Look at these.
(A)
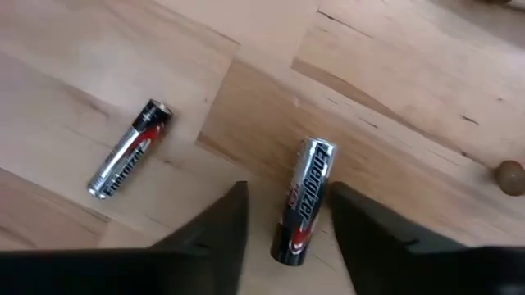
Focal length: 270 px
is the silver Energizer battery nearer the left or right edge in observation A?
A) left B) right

A)

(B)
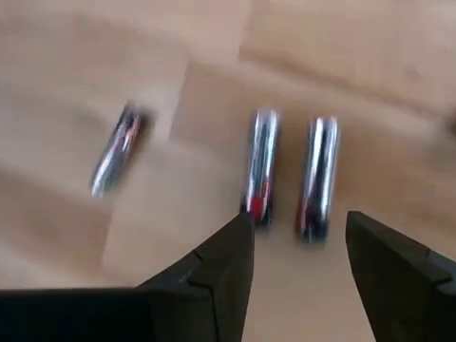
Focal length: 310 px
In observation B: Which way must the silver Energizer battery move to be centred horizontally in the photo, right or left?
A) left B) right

A)

